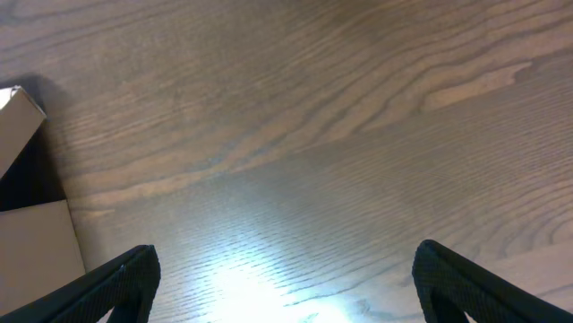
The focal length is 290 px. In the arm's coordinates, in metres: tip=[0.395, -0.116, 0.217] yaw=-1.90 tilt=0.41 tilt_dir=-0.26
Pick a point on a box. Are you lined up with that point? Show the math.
Box: pixel (26, 242)
Spot straight below the gripper: (291, 188)
Gap right in the picture ≈ -0.251 m
Gap up in the picture ≈ -0.047 m
Picture right, in the arm's axes = (cos(yaw), sin(yaw)) = (cos(-1.90), sin(-1.90)) = (-0.323, -0.946)
Picture up, in the arm's axes = (-sin(yaw), cos(yaw)) = (0.946, -0.323)
Move = gap right · picture right + gap up · picture up = -0.251 · (-0.323, -0.946) + (-0.047) · (0.946, -0.323) = (0.037, 0.253) m
New position = tip + move = (0.395, -0.116) + (0.037, 0.253) = (0.432, 0.137) m
Length of the move = √(0.037² + 0.253²) = 0.256 m
Lined up (within 0.02 m)? 0.256 ≥ 0.02, so no
